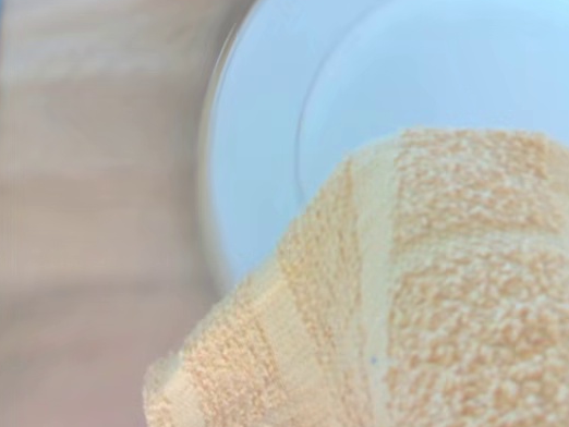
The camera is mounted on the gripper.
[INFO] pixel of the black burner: Can't see any black burner
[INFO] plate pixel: (x=448, y=90)
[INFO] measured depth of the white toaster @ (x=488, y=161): Not in view
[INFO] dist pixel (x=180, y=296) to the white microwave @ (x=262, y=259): Can't see any white microwave
